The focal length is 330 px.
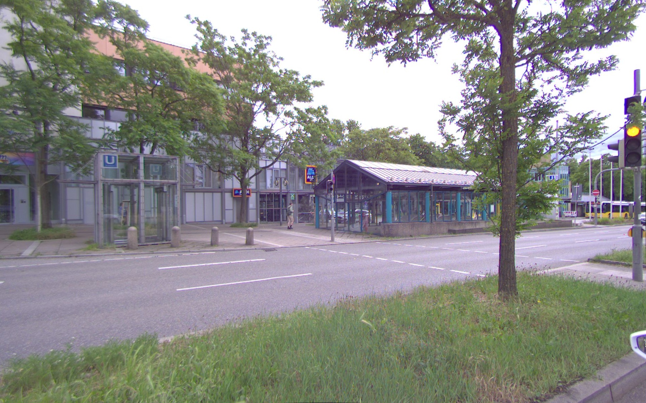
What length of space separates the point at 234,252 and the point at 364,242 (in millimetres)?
5951

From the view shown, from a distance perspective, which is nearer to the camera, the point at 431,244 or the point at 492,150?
the point at 492,150

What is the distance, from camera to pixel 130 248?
39.5 ft

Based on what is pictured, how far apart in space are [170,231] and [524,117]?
483 inches

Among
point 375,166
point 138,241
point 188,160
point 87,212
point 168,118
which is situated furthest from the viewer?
point 188,160

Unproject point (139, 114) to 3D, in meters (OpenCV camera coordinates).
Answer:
(-9.06, -4.19, 16.14)

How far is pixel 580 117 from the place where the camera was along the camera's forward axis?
4.21 m

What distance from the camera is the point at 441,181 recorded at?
2204 centimetres

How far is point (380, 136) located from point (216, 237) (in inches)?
794

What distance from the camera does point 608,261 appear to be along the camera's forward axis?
29.0 ft

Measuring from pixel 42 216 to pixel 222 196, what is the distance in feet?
42.1

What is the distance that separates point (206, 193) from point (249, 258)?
2053cm

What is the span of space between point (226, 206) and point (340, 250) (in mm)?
20225

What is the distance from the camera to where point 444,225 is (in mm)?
21768

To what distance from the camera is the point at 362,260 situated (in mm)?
9622

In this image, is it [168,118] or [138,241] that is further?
[168,118]

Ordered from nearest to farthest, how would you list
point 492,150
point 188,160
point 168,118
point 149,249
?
point 492,150 < point 149,249 < point 168,118 < point 188,160

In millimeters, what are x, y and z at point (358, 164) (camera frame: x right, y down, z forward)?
(2074, -2361, 20504)

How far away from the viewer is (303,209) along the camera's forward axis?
1538 inches

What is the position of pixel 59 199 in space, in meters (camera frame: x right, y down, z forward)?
(-18.38, -0.30, 22.84)

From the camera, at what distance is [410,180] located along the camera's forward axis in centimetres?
2006

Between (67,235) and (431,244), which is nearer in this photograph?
(431,244)

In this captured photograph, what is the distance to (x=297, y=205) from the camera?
129ft
